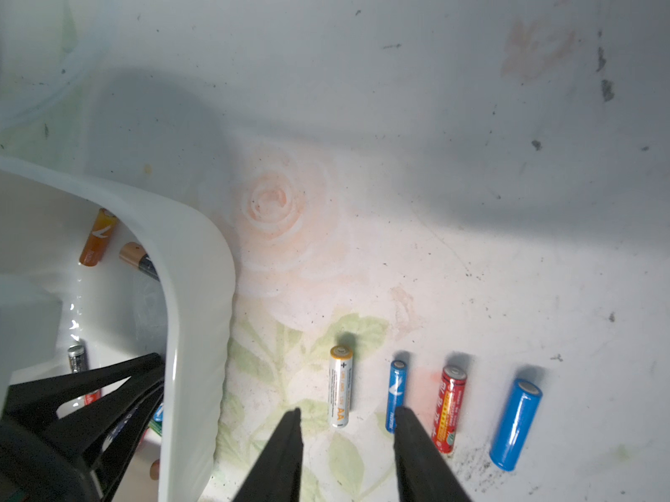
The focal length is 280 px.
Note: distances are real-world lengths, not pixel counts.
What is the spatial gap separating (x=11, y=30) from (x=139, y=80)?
0.105 m

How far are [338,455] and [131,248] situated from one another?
0.198 m

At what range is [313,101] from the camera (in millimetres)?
159

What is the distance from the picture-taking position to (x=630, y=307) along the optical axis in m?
0.140

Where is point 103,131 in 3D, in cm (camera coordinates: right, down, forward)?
(-15.7, -7.6, 19.5)

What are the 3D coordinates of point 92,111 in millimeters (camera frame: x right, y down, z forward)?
(-163, -87, 195)

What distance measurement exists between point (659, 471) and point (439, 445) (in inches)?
4.69

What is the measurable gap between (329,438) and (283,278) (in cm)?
11.2

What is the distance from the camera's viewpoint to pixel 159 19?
17.1 centimetres

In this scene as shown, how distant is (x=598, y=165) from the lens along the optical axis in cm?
13.3

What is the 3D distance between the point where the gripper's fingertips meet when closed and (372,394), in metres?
0.099

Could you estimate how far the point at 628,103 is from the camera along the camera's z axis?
0.414 feet

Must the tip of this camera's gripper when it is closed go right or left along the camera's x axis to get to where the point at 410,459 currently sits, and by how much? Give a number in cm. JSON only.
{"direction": "right", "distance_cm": 1.7}

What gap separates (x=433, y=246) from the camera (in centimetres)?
15.7

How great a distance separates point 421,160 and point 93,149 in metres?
0.221

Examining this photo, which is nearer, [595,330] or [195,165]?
[595,330]

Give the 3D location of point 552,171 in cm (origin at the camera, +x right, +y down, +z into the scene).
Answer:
(10.7, -3.6, 13.8)

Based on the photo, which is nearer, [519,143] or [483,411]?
[519,143]

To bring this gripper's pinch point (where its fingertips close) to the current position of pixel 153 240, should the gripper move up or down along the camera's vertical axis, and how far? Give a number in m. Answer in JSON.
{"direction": "up", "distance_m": 0.057}

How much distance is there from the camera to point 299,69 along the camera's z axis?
157 mm

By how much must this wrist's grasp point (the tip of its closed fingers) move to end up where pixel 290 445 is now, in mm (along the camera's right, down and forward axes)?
(-14, -4, -20)

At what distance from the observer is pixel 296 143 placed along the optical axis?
16.5 centimetres

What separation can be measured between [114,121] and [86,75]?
0.107ft

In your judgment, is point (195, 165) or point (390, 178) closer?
point (390, 178)

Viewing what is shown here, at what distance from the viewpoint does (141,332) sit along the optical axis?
0.715ft
